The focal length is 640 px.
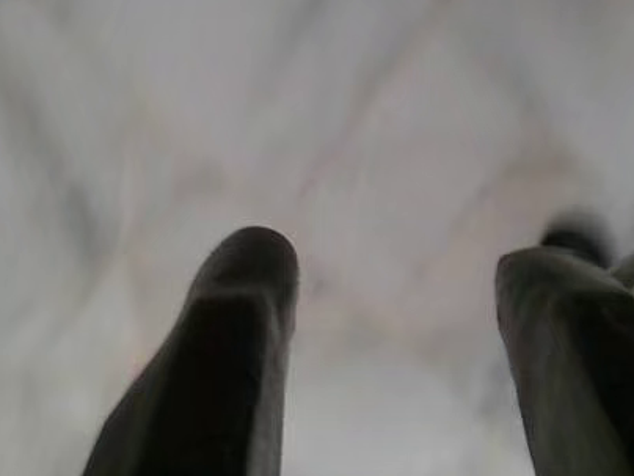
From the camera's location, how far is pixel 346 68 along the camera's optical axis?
0.632 meters

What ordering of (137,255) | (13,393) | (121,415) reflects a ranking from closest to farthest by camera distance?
(121,415) < (137,255) < (13,393)

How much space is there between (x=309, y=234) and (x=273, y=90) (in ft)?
0.498

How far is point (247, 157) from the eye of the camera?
2.169 feet

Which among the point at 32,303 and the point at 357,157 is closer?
the point at 357,157

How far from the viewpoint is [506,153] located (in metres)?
0.606

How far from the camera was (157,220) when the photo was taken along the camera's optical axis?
699 millimetres

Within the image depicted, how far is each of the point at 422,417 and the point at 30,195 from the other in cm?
52.3

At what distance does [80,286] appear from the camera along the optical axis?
2.501 feet

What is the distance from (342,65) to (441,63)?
9.8 cm

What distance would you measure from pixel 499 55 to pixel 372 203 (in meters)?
0.188

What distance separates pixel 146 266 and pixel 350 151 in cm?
26.2

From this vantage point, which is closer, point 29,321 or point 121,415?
point 121,415

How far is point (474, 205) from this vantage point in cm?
61.5

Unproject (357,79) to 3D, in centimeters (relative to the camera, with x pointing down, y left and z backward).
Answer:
(-15.9, -3.9, -63.1)

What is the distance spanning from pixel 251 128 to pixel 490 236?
26.5 cm

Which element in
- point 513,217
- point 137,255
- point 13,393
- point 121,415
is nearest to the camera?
point 121,415

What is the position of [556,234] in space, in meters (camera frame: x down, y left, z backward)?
(-0.004, -0.229, -0.601)

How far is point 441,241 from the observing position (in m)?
0.624

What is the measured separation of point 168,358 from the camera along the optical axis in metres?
0.066

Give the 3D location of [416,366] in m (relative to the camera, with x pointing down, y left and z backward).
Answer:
(0.129, -0.099, -0.638)

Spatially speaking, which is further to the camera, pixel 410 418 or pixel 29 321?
pixel 29 321

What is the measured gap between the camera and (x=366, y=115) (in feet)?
2.071
